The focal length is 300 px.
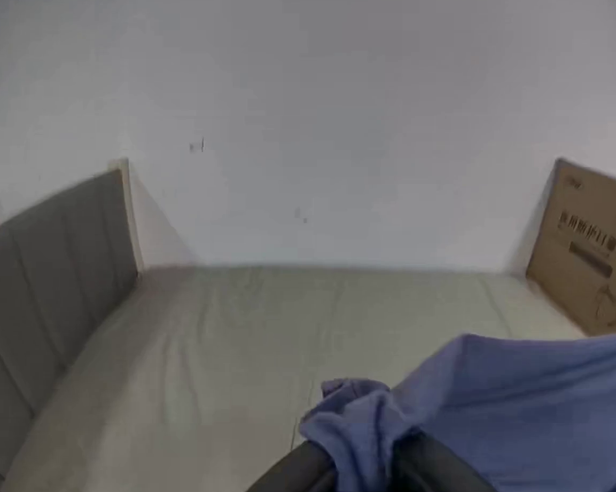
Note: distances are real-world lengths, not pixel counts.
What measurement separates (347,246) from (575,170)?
88.7cm

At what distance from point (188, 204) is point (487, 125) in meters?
1.02

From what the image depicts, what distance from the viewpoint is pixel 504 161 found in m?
0.89

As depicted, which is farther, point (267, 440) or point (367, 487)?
point (267, 440)

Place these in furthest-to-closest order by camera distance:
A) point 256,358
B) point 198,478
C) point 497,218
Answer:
point 497,218
point 256,358
point 198,478

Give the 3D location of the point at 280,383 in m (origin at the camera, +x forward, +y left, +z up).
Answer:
(0.549, 0.060, -0.263)

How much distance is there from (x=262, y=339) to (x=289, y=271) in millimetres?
346

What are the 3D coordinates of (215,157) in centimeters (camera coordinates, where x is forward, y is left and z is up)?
(92.1, 29.5, 28.1)

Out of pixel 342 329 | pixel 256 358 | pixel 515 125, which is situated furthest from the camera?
pixel 515 125

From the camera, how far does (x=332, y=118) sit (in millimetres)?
873

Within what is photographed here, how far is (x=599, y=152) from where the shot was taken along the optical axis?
0.82 meters

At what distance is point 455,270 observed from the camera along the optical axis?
3.368 feet

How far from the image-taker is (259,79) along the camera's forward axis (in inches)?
32.74

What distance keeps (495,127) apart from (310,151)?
623mm

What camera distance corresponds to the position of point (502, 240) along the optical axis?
39.27 inches

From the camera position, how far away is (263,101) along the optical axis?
85.7 cm

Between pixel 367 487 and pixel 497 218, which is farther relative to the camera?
pixel 497 218

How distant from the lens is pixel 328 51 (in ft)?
2.61

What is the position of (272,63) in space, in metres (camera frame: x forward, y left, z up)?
(0.813, 0.127, 0.542)

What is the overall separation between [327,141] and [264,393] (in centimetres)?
71.4

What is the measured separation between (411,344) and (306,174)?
1.932ft

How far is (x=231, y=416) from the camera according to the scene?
473mm

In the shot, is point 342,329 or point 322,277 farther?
point 322,277
